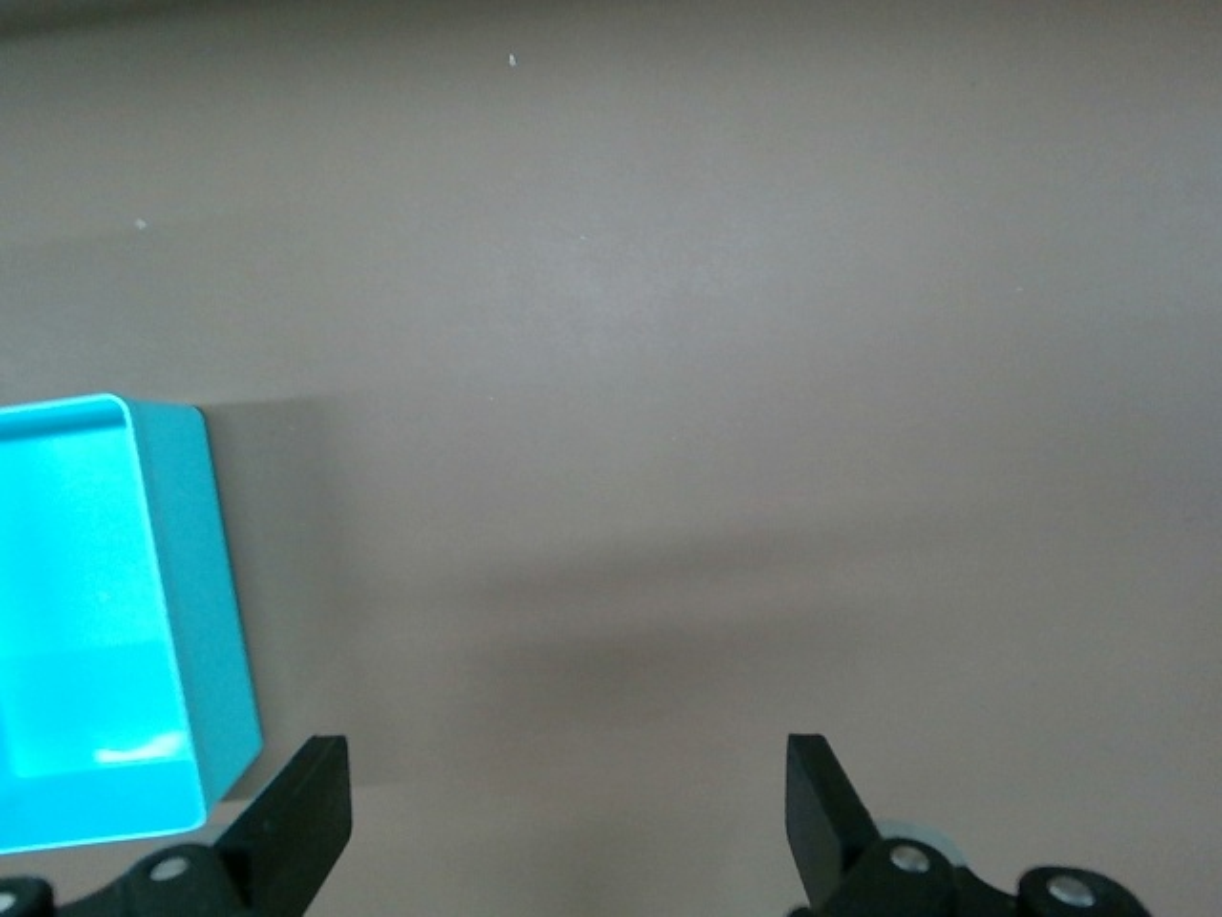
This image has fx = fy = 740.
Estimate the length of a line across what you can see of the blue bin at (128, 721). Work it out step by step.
Physical size ~ 32.8 cm
Edges: (130, 402), (130, 837)
Size in pixels = 837 - 402 = 435 px
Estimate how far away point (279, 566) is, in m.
0.617
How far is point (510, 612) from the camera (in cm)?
61.5
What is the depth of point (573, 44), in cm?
56.5
